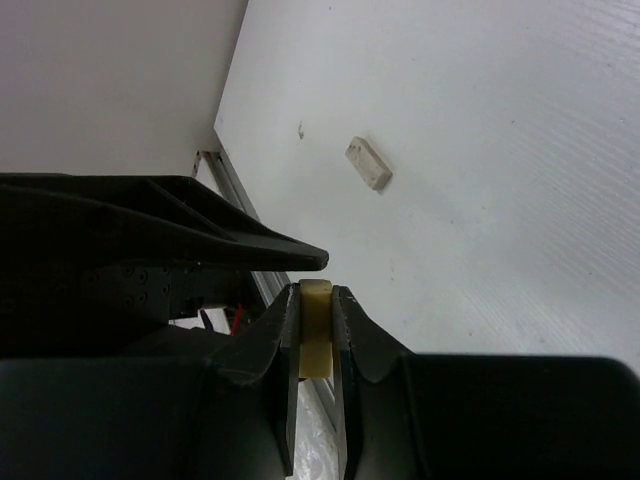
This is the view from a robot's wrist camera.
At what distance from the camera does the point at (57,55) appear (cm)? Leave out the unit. 55.7
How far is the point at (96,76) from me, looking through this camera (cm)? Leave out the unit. 59.5
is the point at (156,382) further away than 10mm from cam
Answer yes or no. yes
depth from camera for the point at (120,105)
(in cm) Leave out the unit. 63.7
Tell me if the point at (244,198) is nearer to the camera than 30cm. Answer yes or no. no
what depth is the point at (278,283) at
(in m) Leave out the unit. 0.485
